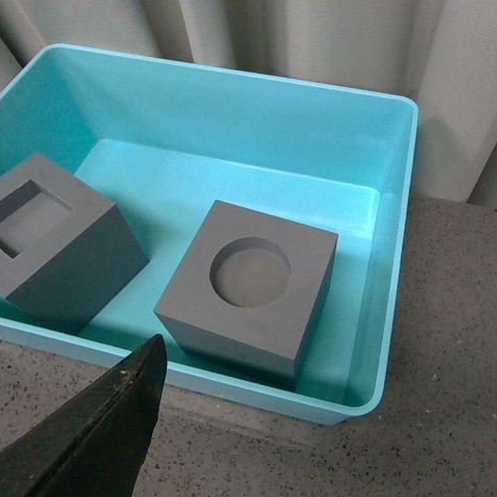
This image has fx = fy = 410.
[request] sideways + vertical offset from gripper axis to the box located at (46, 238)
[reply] The sideways and vertical offset from the gripper's axis to the box located at (46, 238) is 17.2 cm left and 5.7 cm down.
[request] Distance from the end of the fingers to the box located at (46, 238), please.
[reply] Measured at the fingertips, my distance to the box located at (46, 238) is 24.4 cm.
